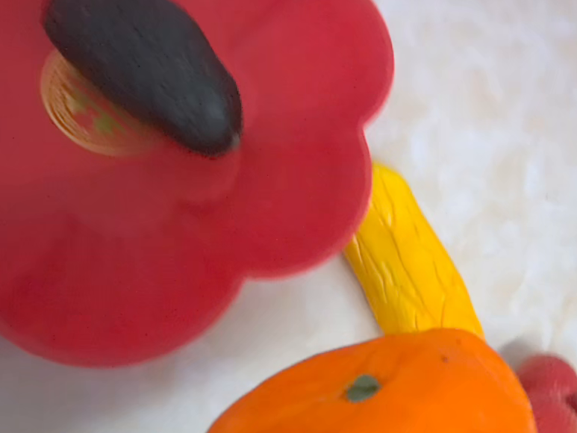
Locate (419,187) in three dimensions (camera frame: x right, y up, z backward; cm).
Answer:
(8.0, 1.6, -29.2)

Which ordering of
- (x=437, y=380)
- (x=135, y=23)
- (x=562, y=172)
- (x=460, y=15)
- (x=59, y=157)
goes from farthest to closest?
(x=460, y=15) → (x=562, y=172) → (x=59, y=157) → (x=135, y=23) → (x=437, y=380)

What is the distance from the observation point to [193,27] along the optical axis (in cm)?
24.1

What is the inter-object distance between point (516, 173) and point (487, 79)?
65 mm

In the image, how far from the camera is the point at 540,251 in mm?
295

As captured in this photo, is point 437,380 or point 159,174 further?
point 159,174

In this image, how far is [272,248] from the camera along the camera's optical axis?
0.725 feet

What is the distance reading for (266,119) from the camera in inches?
10.94

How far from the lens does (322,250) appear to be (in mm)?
214

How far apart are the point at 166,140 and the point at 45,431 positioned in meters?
0.132

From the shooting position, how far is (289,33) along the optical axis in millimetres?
277

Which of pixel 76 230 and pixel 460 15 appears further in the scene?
pixel 460 15

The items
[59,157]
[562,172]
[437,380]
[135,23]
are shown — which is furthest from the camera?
[562,172]

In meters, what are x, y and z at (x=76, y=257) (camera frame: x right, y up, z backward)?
(-0.085, -0.017, -0.229)

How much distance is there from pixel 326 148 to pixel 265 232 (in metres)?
0.049

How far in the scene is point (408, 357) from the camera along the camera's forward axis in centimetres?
8.0

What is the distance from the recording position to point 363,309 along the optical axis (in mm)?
263

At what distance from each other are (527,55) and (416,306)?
0.216m

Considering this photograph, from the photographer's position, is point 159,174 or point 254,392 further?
point 159,174

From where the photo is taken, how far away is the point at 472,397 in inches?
2.84

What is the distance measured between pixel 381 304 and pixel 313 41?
0.436 feet

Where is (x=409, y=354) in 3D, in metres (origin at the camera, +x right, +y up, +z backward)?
(0.020, -0.022, -0.081)

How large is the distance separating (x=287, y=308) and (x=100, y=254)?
86 millimetres
